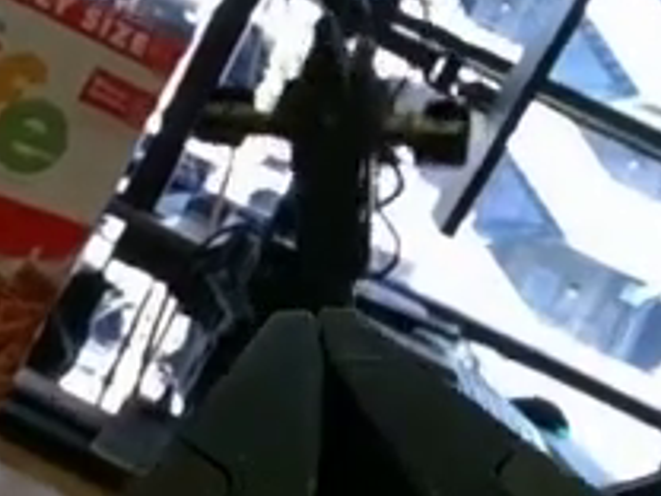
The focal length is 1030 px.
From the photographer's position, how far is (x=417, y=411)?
0.270 ft

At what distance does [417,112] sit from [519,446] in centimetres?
60.7

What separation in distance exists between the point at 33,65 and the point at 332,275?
0.857 feet

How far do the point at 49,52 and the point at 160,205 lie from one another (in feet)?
2.073

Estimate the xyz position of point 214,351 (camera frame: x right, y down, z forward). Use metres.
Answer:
(-0.089, 0.077, 0.774)

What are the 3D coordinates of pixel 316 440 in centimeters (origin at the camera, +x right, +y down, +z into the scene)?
(-0.1, 1.4, 8.0)

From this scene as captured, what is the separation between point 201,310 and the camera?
0.965m

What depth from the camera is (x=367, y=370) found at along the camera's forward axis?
91 mm

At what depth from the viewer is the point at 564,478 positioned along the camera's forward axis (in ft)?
0.238

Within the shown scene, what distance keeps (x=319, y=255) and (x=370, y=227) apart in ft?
0.137

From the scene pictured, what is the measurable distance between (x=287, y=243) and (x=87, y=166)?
17.0cm

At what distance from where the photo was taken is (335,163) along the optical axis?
0.683 metres

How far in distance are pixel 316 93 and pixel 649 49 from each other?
10.089ft

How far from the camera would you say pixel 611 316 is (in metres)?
3.637

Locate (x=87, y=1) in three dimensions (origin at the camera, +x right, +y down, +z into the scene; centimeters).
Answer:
(-14.9, -15.1, 60.9)

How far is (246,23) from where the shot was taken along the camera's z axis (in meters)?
1.193

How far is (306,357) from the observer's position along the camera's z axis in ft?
0.306

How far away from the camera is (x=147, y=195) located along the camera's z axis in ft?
4.016
